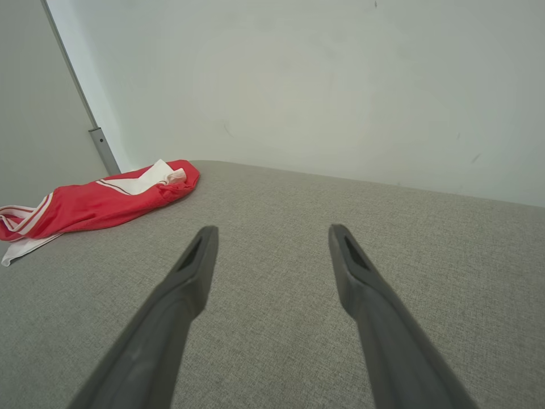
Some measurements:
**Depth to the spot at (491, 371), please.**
149 mm

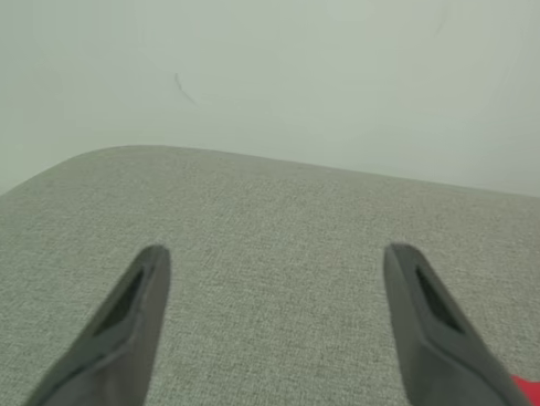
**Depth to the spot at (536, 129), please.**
602 mm

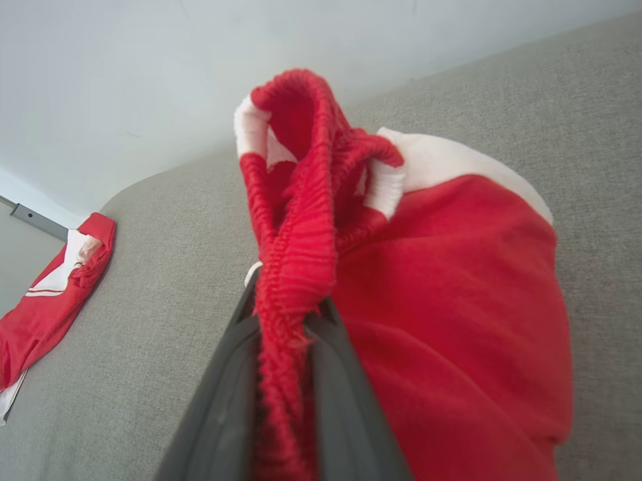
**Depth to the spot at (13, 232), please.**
842 mm

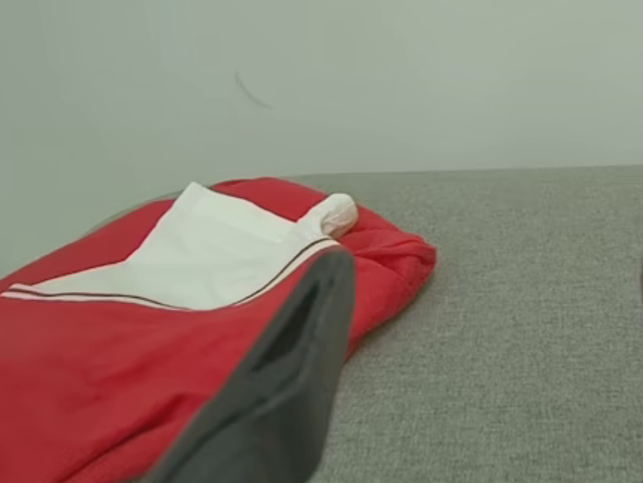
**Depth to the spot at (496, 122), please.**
605 mm

